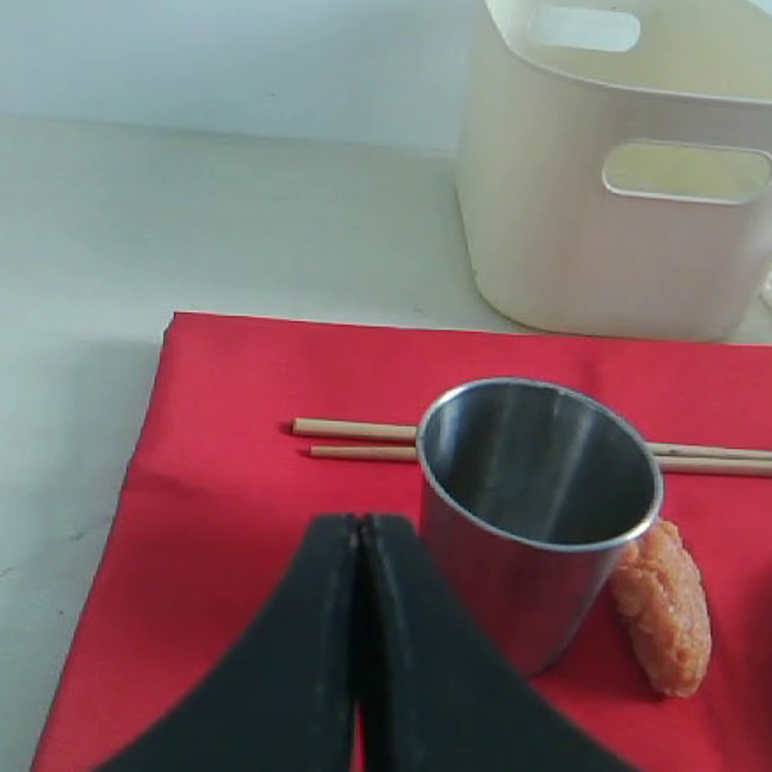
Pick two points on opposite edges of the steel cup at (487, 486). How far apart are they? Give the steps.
Real size ≈ 7.1 cm
Edges: (417, 436), (610, 572)
Size in the image = √((610 - 417)² + (572 - 436)²) = 236 px
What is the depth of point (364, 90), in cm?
64.3
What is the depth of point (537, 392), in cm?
30.5
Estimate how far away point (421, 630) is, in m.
0.085
